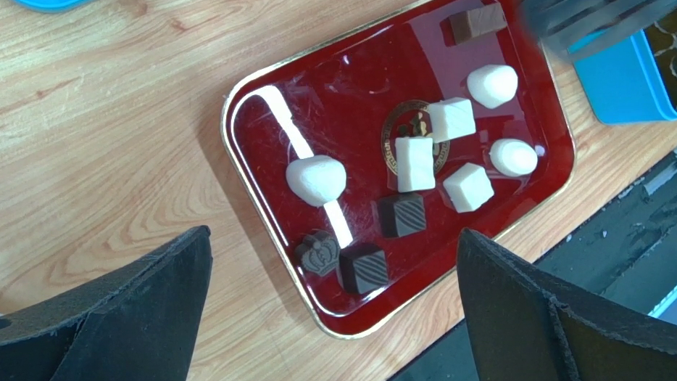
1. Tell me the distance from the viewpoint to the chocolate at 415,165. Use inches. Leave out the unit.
11.9
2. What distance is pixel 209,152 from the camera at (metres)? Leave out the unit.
0.262
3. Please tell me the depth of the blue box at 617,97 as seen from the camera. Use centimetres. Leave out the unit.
36.8
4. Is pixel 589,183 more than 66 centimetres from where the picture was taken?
No.
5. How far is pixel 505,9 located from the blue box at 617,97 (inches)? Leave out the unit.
4.7
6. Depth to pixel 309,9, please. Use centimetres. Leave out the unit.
28.2
